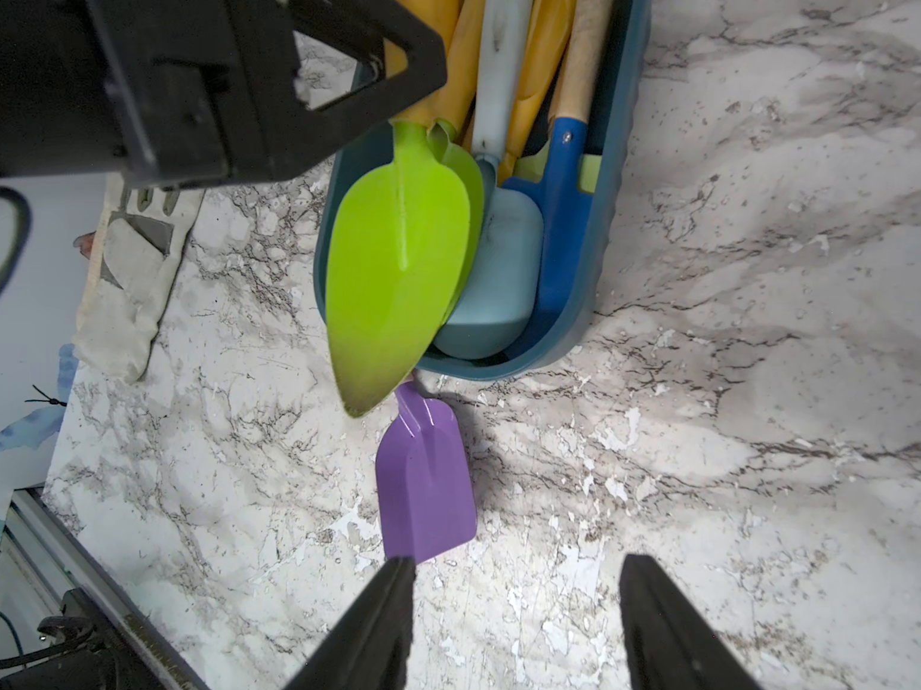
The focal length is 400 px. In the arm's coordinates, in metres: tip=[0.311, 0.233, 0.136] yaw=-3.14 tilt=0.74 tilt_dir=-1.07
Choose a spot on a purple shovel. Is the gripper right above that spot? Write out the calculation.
Purple shovel: pixel (422, 466)
Spot straight below the gripper: (608, 499)
Offset right in the picture ≈ -0.116 m
Offset up in the picture ≈ 0.012 m
Picture right, in the arm's axes = (cos(yaw), sin(yaw)) = (cos(-3.14), sin(-3.14)) = (-1.000, -0.002)
Picture up, in the arm's axes = (-sin(yaw), cos(yaw)) = (0.002, -1.000)
Move = offset right · picture right + offset up · picture up = -0.116 · (-1.000, -0.002) + 0.012 · (0.002, -1.000) = (0.116, -0.012) m
Target = tip + move = (0.311, 0.233) + (0.116, -0.012) = (0.427, 0.221) m
Distance to move = √(0.116² + (-0.012)²) = 0.117 m
Lined up (within 0.02 m)? 0.117 ≥ 0.02, so no
